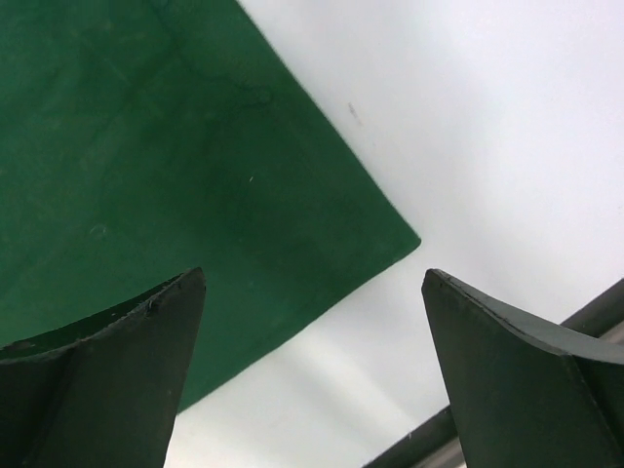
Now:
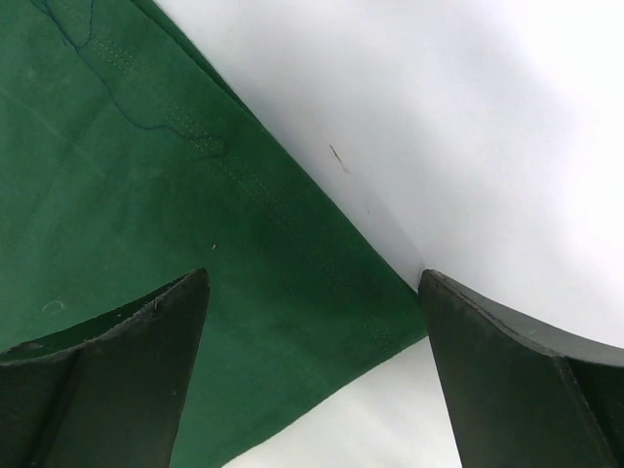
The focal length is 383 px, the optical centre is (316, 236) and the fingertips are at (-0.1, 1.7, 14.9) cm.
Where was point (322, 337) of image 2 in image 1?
[331, 255]
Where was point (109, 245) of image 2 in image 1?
[158, 176]
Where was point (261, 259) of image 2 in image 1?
[289, 191]
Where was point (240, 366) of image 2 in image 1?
[261, 282]
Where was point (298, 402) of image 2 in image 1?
[308, 311]
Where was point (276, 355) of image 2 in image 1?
[292, 272]
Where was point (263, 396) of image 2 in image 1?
[279, 308]
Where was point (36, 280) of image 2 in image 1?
[83, 207]
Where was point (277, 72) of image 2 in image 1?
[315, 44]
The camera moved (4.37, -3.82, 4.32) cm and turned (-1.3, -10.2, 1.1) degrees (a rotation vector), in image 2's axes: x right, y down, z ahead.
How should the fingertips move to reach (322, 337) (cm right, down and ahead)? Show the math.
Same point in image 1: (331, 255)
Lens distortion: small
Corrected for the turn = (331, 255) rotated by (1.3, 10.2, -1.1) degrees = (401, 246)
Shift in y = 246 - 337 = -91 px
Pixels from centre = 246 - 236 = 10 px
Depth = (focal length * move down - pixels from centre * move ahead) / shift = (383 * (-3.82) - 10 * 4.32) / (-91) = (-1463.06 - 43.2) / (-91) = -1506.26 / (-91) = 16.6 cm
Right of the camera = (x - centre x) * depth / focal length = (322 - 316) * 16.6 / 383 = 0.3 cm
Down from the camera = (y - centre y) * depth / focal length = (337 - 236) * 16.6 / 383 = 4.4 cm
From the fingertips = (right, down, depth) - fingertips = (0.3, 4.4, 16.6) - (-0.1, 1.7, 14.9) = (0.4, 2.7, 1.7) cm
Between the fingers? no
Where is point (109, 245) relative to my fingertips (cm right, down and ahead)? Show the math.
Same point in image 1: (158, 176)
Lens distortion: small
Corrected for the turn = (158, 176) rotated by (1.3, 10.2, -1.1) degrees = (232, 173)
Shift in x = 232 - 109 = 123 px
Pixels from centre = 232 - 316 = -84 px
Depth = (focal length * move right - pixels from centre * move ahead) / shift = (383 * 4.37 - (-84) * 4.32) / 123 = (1673.71 - (-362.88)) / 123 = 2036.59 / 123 = 16.6 cm
Right of the camera = (x - centre x) * depth / focal length = (109 - 316) * 16.6 / 383 = -9.0 cm
Down from the camera = (y - centre y) * depth / focal length = (245 - 236) * 16.6 / 383 = 0.4 cm
From the fingertips = (right, down, depth) - fingertips = (-9.0, 0.4, 16.6) - (-0.1, 1.7, 14.9) = (-8.9, -1.3, 1.7) cm
Between the fingers? no
